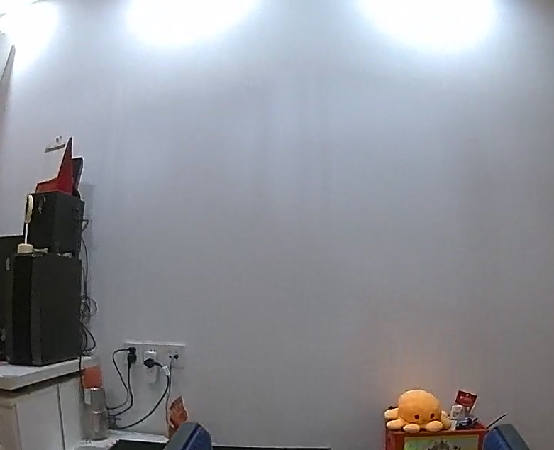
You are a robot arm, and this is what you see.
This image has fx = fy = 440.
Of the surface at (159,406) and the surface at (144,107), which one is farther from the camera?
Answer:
surface at (144,107)
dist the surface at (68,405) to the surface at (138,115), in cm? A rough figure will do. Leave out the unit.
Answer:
114
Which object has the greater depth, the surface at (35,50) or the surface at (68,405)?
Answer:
surface at (35,50)
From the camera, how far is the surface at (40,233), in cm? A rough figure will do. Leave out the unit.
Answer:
137
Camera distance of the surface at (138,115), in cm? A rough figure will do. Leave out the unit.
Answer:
174
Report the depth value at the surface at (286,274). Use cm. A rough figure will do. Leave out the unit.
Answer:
155
